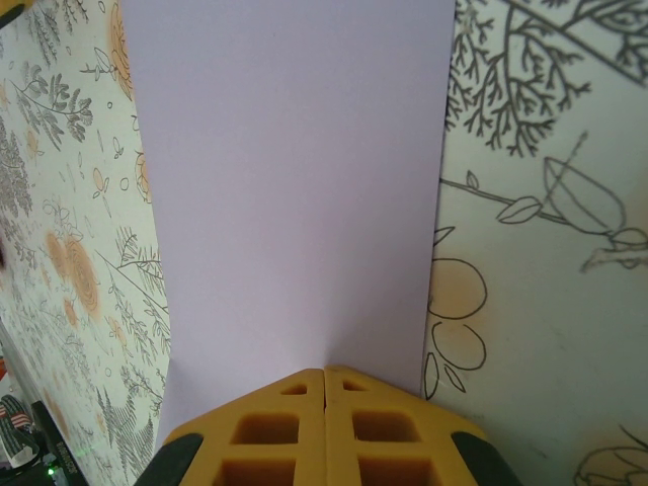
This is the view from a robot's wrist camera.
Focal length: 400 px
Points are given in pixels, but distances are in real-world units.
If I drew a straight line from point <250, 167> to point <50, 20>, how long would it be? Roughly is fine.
The distance is about 13 centimeters.
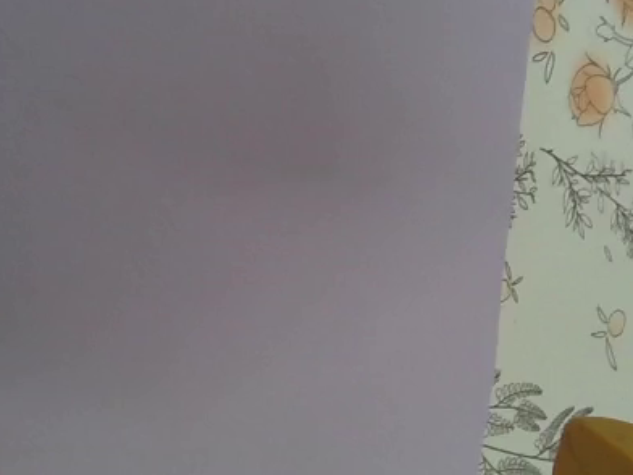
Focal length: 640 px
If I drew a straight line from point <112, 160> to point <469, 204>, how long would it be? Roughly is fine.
The distance is about 8 centimeters.
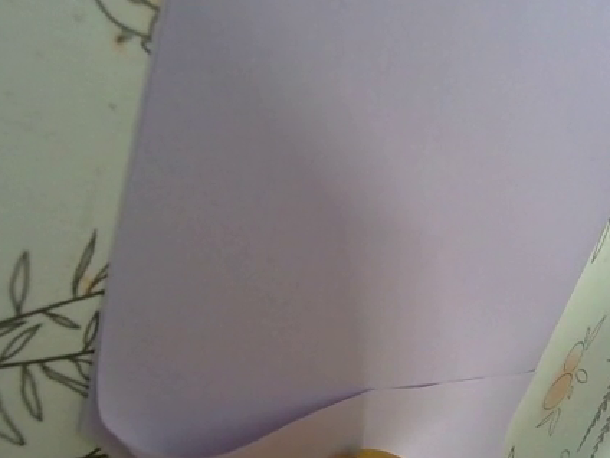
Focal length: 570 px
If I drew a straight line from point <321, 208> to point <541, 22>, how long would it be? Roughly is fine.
The distance is about 4 centimeters.
